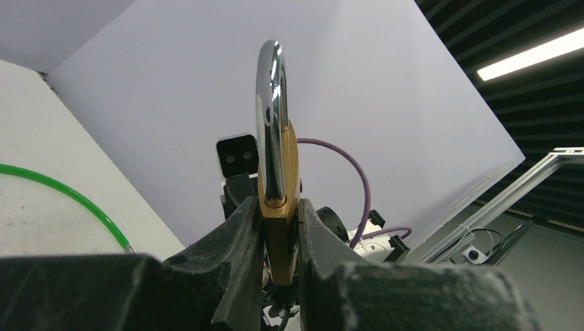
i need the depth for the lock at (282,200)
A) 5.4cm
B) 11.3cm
B)
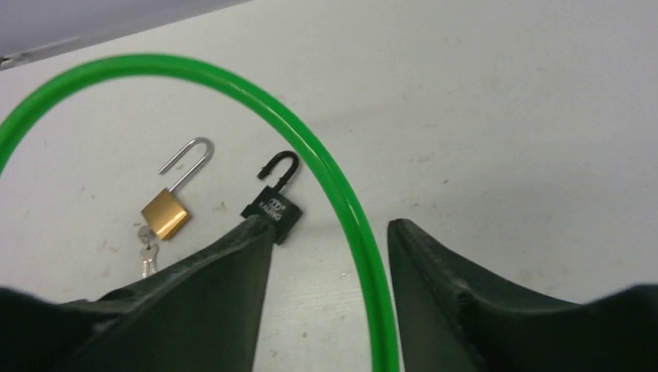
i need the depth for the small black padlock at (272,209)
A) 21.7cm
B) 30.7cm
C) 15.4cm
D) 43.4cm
D)
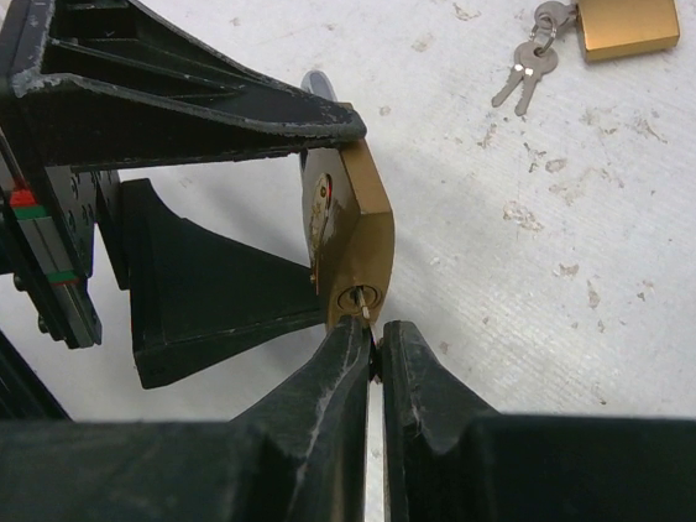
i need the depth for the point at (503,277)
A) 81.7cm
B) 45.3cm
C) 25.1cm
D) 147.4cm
C)
